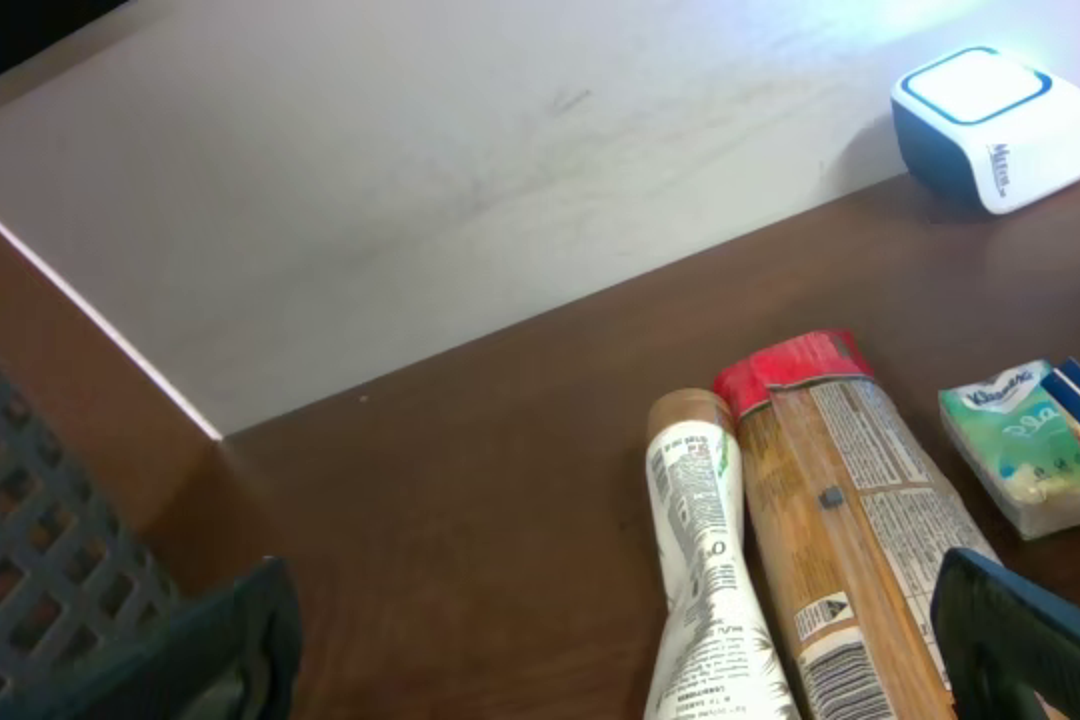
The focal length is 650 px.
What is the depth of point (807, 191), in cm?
59.5
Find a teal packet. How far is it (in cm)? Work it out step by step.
Position in the image: (1021, 447)
Endpoints: (990, 381), (1060, 529)
Size in the image = √((1060 - 990)² + (529 - 381)²) = 164 px
Real size ≈ 7.2 cm
Depth = focal length × real size / size in the image = 650 × 7.2 / 164 = 28.5 cm
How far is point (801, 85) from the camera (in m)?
0.55
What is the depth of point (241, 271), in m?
0.64
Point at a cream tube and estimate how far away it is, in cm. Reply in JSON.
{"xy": [719, 671], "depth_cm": 22.0}
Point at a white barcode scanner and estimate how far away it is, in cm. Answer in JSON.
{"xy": [993, 121], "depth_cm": 44.2}
